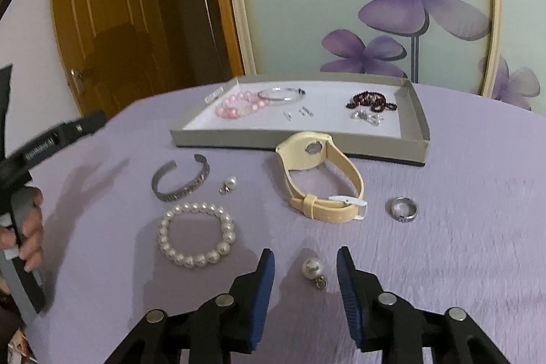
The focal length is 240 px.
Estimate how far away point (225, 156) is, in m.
0.243
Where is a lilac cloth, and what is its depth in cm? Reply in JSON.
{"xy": [501, 268], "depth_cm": 12.2}
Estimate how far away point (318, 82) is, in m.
0.353
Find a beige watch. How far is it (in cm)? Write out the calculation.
Position in the image: (305, 150)
Edges: (288, 187), (356, 168)
Apparent size = √((356 − 288)² + (187 − 168)²) = 71 px
Physical size ≈ 5.2 cm
Distance = focal length × physical size / apparent size = 240 × 5.2 / 71 = 17.6 cm
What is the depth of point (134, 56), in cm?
101.4
